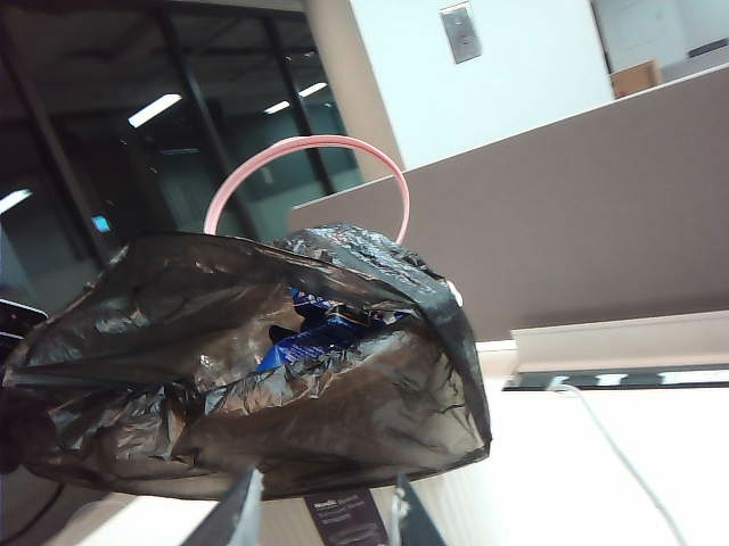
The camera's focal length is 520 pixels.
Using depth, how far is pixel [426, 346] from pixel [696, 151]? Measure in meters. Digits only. 0.51
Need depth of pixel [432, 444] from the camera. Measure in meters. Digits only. 0.34
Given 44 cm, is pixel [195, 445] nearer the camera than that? yes
